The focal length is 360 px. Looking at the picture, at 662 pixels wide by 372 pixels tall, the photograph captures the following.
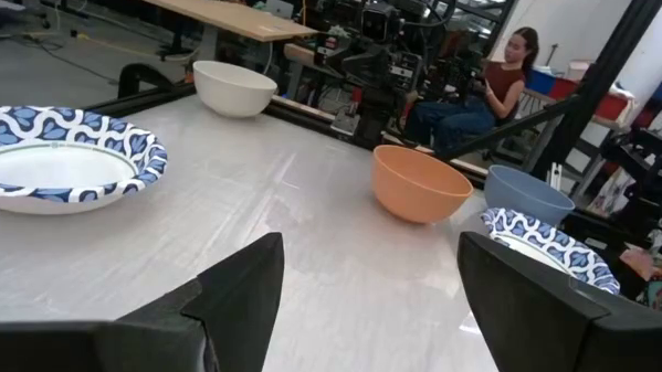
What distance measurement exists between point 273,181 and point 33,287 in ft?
0.994

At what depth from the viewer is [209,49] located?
223.3cm

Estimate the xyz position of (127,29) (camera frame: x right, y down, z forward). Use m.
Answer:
(-2.430, -1.876, 4.296)

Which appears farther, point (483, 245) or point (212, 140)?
point (212, 140)

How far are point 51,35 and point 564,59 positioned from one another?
533.3 centimetres

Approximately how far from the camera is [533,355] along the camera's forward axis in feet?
0.233

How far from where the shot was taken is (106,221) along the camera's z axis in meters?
0.329

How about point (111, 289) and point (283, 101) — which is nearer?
point (111, 289)

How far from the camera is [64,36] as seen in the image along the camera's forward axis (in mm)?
3523

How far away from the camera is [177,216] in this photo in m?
0.369

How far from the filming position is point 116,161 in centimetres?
41.8

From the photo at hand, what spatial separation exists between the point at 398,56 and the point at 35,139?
19.09 inches

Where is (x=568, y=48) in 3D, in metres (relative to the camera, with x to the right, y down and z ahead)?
(2.692, -1.566, 3.966)

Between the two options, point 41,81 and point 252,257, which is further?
point 41,81

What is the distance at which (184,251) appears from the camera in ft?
1.075

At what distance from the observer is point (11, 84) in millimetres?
2264

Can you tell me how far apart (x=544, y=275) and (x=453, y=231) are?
507 millimetres

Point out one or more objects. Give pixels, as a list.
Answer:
- person (501, 78)
